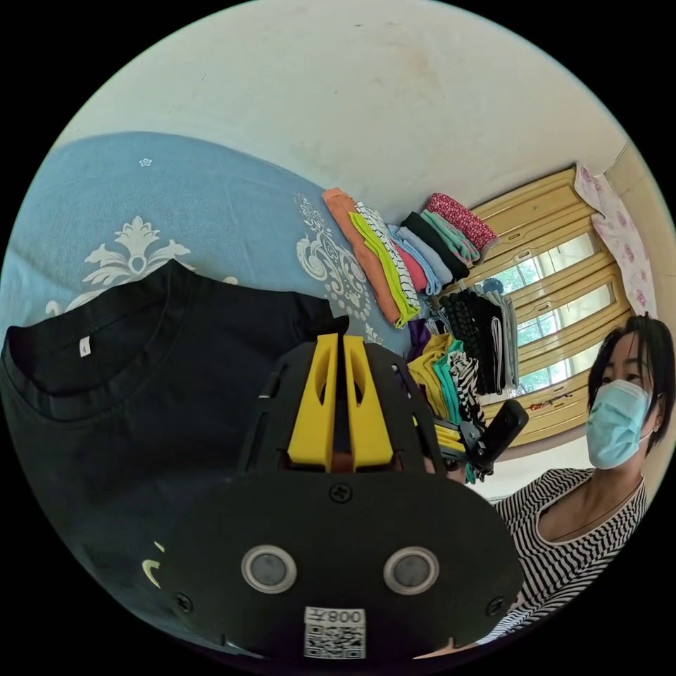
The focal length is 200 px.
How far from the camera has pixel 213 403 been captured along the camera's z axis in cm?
17.3

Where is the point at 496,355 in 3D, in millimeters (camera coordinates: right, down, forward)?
(679, 53, 712)

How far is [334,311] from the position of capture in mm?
396

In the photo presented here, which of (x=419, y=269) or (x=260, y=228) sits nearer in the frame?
(x=260, y=228)

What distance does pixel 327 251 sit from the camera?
456mm

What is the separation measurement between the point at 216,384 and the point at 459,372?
20.94 inches

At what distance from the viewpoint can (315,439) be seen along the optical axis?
0.216 ft

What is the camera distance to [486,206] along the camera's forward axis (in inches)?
42.36

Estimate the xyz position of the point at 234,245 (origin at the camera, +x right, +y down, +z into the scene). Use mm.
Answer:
(-167, -153, 259)

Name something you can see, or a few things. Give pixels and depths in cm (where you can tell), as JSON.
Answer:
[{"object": "bed", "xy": [359, 287], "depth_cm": 51.7}, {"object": "blue bedsheet", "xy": [211, 204], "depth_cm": 23.6}, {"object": "window", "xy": [556, 310]}, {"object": "black short sleeve shirt", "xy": [141, 394]}]

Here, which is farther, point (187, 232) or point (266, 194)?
point (266, 194)

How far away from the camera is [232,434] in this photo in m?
0.17

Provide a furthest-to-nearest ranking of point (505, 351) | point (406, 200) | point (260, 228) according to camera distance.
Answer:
point (406, 200), point (505, 351), point (260, 228)

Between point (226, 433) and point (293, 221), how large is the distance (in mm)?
429

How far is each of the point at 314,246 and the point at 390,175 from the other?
0.63m

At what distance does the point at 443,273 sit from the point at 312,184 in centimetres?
69.3

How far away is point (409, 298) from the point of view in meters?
0.53

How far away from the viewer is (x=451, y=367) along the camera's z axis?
49.2 centimetres
